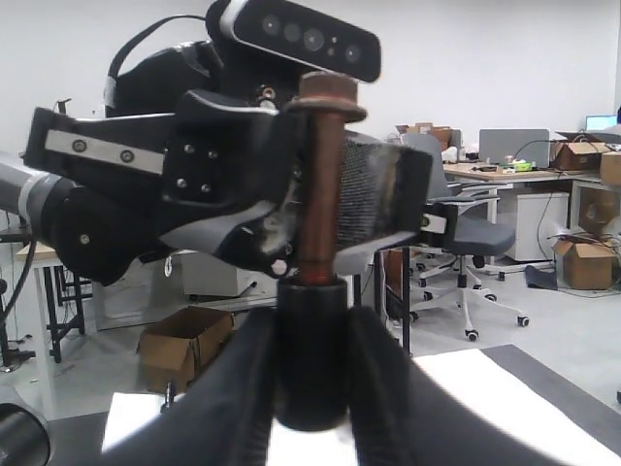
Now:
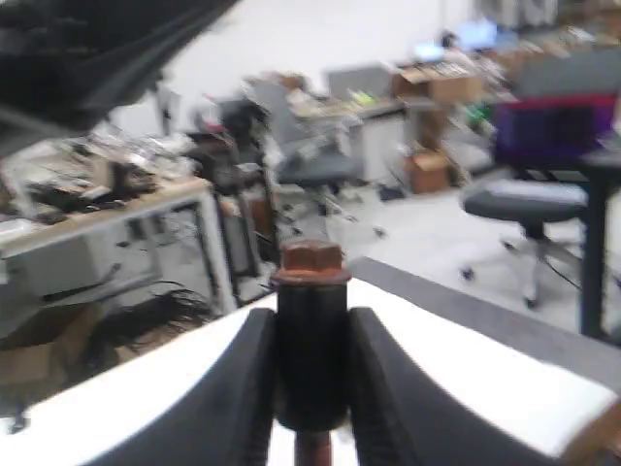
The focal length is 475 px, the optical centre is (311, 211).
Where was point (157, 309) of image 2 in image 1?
hidden
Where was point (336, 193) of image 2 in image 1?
[480, 267]
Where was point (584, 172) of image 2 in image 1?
out of view
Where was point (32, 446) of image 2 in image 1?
hidden
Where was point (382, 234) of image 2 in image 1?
[526, 323]
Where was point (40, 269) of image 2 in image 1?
[193, 270]
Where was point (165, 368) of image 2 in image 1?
hidden
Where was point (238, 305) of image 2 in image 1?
hidden
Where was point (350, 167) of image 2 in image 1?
[499, 241]
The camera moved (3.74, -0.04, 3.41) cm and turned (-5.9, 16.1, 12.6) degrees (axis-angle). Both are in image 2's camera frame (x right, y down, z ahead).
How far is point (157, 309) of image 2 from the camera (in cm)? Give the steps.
Same point in image 1: hidden, so can't triangulate
Depth by eye ≈ 207.1 cm
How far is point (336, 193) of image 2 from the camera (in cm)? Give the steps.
Same point in image 1: (480, 267)
Lens distortion: small
Corrected for the turn = (480, 267) rotated by (5.9, -16.1, -12.6) degrees = (343, 194)
Shift in x = 343 − 336 = 7 px, too small to triangulate
Depth by eye ≈ 283.7 cm
